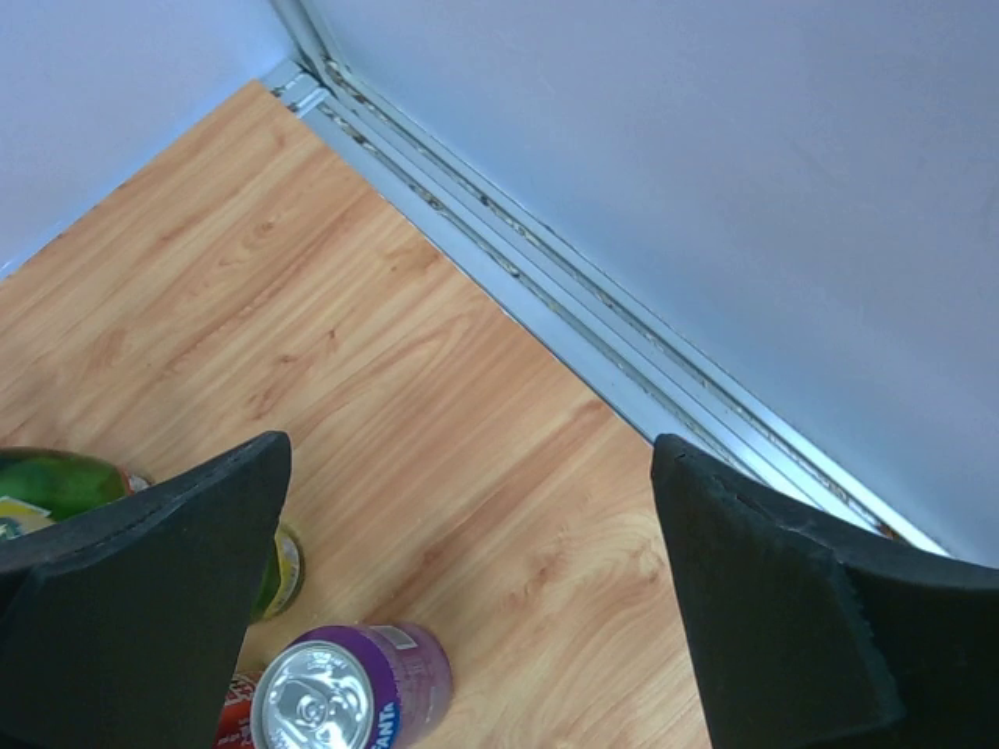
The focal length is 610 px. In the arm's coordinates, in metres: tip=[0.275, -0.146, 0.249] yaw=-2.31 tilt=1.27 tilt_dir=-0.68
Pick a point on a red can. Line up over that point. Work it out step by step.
Red can: pixel (234, 724)
Going straight down, the gripper lands at: (563, 552)
Gap right in the image ~ -0.170 m
Gap up in the image ~ -0.088 m
Image right, in the arm's axes = (cos(yaw), sin(yaw)) = (cos(-2.31), sin(-2.31)) = (-0.674, -0.739)
Image up, in the arm's axes = (-sin(yaw), cos(yaw)) = (0.739, -0.674)
Move = gap right * image right + gap up * image up = -0.170 * (-0.674, -0.739) + (-0.088) * (0.739, -0.674) = (0.050, 0.185) m
Target = tip + move = (0.275, -0.146) + (0.050, 0.185) = (0.325, 0.039) m
Length of the move = sqrt(0.050**2 + 0.185**2) = 0.192 m
Lined up to begin with (within 0.02 m)? 0.192 >= 0.02, so no
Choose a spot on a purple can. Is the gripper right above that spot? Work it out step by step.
Purple can: pixel (348, 687)
Going straight down, the gripper lands at: (563, 552)
Gap right in the image ~ -0.081 m
Gap up in the image ~ -0.064 m
Image right, in the arm's axes = (cos(yaw), sin(yaw)) = (cos(-2.31), sin(-2.31)) = (-0.674, -0.739)
Image up, in the arm's axes = (-sin(yaw), cos(yaw)) = (0.739, -0.674)
Move = gap right * image right + gap up * image up = -0.081 * (-0.674, -0.739) + (-0.064) * (0.739, -0.674) = (0.007, 0.103) m
Target = tip + move = (0.275, -0.146) + (0.007, 0.103) = (0.282, -0.043) m
Length of the move = sqrt(0.007**2 + 0.103**2) = 0.103 m
Lined up (within 0.02 m)? 0.103 >= 0.02, so no
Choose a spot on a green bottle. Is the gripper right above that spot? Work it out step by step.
Green bottle: pixel (47, 484)
Going straight down, the gripper lands at: (563, 552)
Gap right in the image ~ -0.280 m
Gap up in the image ~ 0.033 m
Image right, in the arm's axes = (cos(yaw), sin(yaw)) = (cos(-2.31), sin(-2.31)) = (-0.674, -0.739)
Image up, in the arm's axes = (-sin(yaw), cos(yaw)) = (0.739, -0.674)
Move = gap right * image right + gap up * image up = -0.280 * (-0.674, -0.739) + 0.033 * (0.739, -0.674) = (0.213, 0.185) m
Target = tip + move = (0.275, -0.146) + (0.213, 0.185) = (0.488, 0.039) m
Length of the move = sqrt(0.213**2 + 0.185**2) = 0.282 m
Lined up (within 0.02 m)? 0.282 >= 0.02, so no
